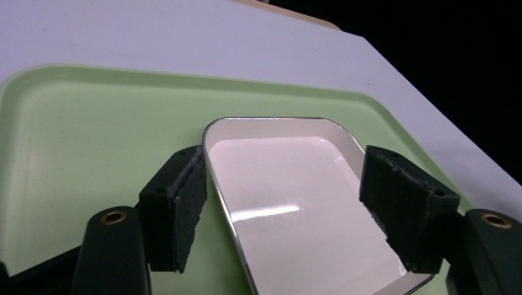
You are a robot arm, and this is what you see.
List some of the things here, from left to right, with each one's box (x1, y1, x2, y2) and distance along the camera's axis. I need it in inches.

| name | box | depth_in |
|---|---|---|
| green plastic tray | [0, 65, 459, 294] | 6.4 |
| white metal tray | [203, 118, 431, 295] | 8.2 |

